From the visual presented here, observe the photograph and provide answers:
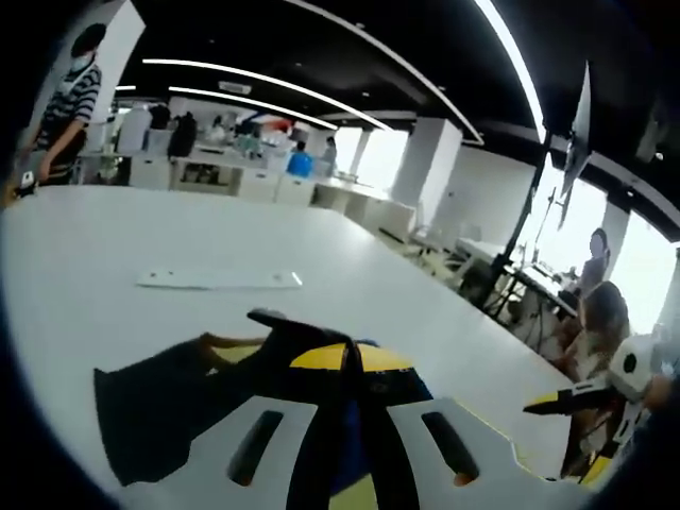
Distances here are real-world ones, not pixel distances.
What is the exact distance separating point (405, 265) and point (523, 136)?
3.867 meters

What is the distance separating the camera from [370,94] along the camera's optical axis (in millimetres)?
3569

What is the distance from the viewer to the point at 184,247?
0.362 metres

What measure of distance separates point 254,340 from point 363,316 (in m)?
0.195

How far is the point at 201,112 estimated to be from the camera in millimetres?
3850

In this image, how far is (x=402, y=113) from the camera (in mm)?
4024

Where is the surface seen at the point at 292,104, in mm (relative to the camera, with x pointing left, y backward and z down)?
(1478, -4841, -3818)

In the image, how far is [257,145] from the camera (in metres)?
4.609

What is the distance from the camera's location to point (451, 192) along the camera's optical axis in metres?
4.267

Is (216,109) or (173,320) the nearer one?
(173,320)

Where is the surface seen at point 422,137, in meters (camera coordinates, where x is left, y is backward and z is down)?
(-1.369, -3.694, -2.133)

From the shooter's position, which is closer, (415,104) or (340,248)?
(340,248)

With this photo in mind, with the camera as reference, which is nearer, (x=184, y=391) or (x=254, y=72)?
(x=184, y=391)

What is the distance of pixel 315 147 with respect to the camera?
17.195 feet

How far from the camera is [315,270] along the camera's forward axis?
47.1cm

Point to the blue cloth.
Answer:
(351, 448)

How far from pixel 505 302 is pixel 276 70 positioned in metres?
4.981

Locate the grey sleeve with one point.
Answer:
(159, 409)

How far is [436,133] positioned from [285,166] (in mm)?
2857
